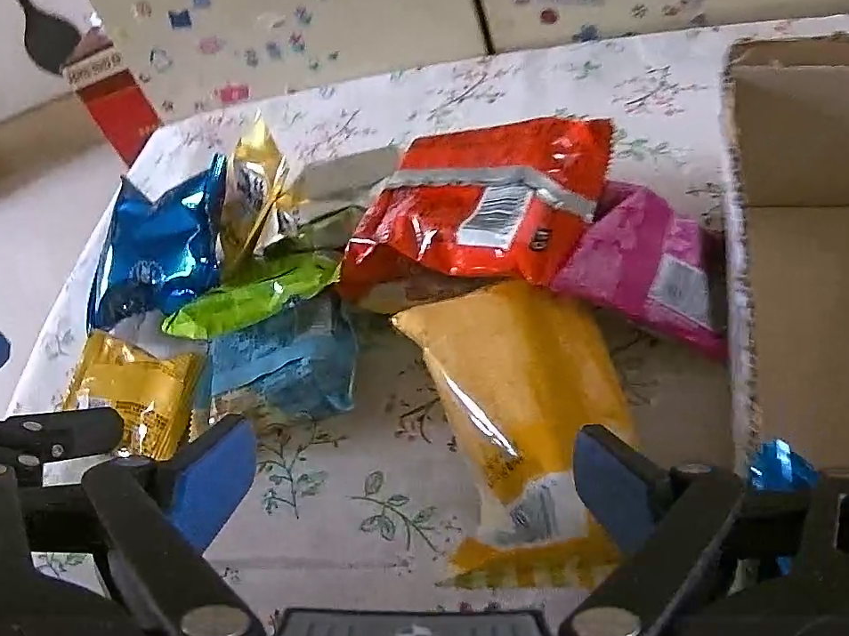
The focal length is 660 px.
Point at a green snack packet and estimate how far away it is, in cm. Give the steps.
Position in the image: (266, 285)
Endpoints: (168, 333), (329, 255)
Apparent span = √((329 − 168)² + (333 − 255)²) = 179 px
Physical span ≈ 7.7 cm
Distance from the camera = focal length × physical span / apparent span = 660 × 7.7 / 179 = 28.4 cm
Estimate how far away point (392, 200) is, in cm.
27.0
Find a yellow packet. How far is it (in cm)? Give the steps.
Position in the image: (519, 361)
Endpoints: (466, 453), (629, 414)
Apparent span = √((629 − 466)² + (453 − 414)²) = 168 px
Physical span ≈ 5.1 cm
Distance from the camera = focal length × physical span / apparent span = 660 × 5.1 / 168 = 20.0 cm
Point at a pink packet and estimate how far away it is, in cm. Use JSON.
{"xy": [647, 261], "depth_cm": 22.0}
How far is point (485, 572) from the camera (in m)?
0.171
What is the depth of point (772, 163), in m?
0.230
